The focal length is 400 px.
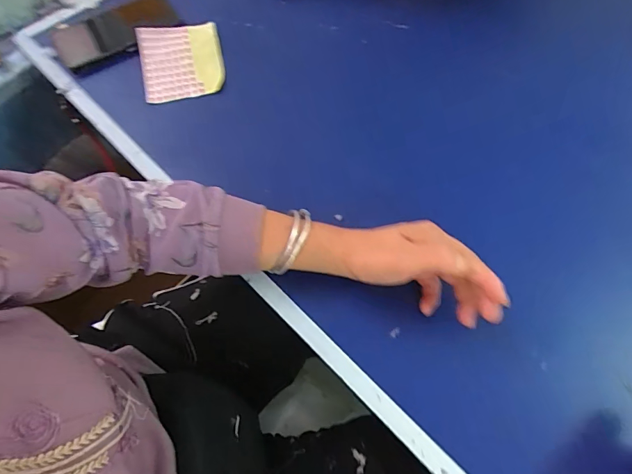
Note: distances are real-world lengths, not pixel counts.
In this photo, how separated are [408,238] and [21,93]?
575mm

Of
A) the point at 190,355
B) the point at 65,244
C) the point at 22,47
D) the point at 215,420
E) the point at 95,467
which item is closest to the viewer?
the point at 95,467

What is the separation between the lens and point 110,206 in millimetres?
352

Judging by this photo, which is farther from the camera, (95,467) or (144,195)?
(144,195)

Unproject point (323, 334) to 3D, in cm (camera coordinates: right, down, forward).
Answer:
(0.8, 9.5, 39.3)

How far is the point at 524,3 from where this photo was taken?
0.57 meters

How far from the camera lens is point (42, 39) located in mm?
537

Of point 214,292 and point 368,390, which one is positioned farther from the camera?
point 214,292

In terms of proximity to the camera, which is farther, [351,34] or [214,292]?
[351,34]

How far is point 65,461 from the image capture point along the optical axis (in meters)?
0.25

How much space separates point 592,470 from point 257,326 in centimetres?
36.0

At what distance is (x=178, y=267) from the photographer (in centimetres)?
38.6

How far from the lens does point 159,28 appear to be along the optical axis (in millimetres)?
531

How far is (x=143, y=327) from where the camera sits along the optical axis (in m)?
0.51

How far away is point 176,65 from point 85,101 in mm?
121

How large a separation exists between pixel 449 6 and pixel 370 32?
12.5 cm

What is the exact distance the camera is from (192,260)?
1.236 ft

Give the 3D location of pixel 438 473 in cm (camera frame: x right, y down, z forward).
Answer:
(10.4, 20.2, 34.4)

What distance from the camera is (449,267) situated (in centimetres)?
33.1

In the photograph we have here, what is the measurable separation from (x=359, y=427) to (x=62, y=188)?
0.44 metres

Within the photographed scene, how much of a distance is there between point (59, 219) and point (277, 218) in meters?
0.18

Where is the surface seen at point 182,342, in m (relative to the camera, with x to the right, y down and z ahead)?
(-0.159, 0.126, 0.482)

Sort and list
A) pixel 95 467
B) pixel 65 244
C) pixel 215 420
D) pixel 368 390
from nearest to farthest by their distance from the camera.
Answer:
pixel 95 467, pixel 65 244, pixel 368 390, pixel 215 420
